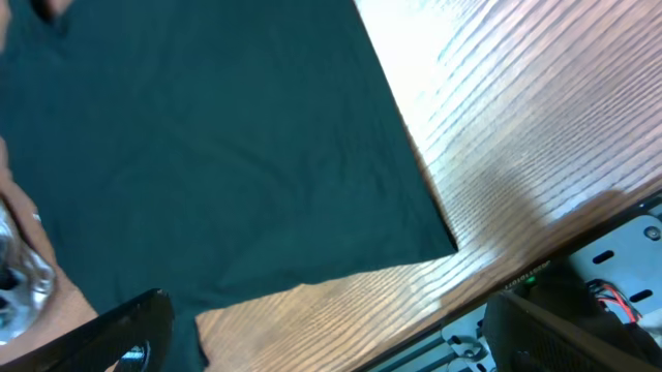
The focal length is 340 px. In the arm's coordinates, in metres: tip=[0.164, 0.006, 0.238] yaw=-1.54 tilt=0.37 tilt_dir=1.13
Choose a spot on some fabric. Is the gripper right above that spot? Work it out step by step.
Fabric: at (214, 168)
Spot straight below the gripper: (414, 156)
Error right in the image ~ -0.240 m
Error up in the image ~ -0.032 m
Image right, in the arm's axes = (cos(yaw), sin(yaw)) = (cos(-1.54), sin(-1.54)) = (0.031, -1.000)
Image up, in the arm's axes = (-sin(yaw), cos(yaw)) = (1.000, 0.031)
Move = error right * image right + error up * image up = -0.240 * (0.031, -1.000) + (-0.032) * (1.000, 0.031) = (-0.039, 0.239) m
Target = tip + move = (0.164, 0.006) + (-0.039, 0.239) = (0.125, 0.245) m
Length of the move = sqrt((-0.039)**2 + 0.239**2) = 0.242 m
Lined up (within 0.02 m)? 0.242 >= 0.02, so no
